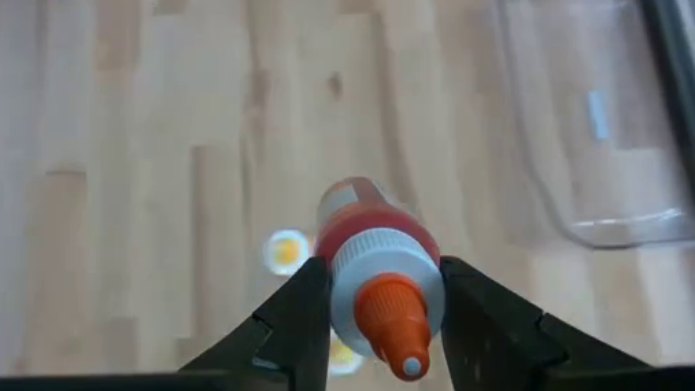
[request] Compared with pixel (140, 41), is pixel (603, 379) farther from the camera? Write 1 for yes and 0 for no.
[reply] 0
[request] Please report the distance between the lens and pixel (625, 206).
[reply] 14.0 in.
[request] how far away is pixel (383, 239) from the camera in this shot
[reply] 4.0 in.
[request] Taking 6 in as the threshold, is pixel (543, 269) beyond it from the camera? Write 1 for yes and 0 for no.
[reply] 1
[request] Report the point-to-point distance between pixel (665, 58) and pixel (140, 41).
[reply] 18.1 in.
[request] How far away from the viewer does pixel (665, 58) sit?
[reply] 15.1 in.
